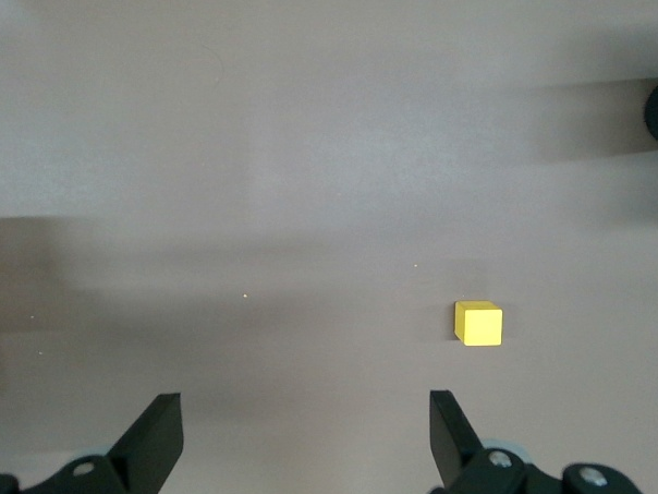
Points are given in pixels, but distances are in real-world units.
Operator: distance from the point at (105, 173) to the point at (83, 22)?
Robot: 20.0 cm
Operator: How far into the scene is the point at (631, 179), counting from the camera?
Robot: 57.6 cm
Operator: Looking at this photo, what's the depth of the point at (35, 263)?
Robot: 60.3 cm
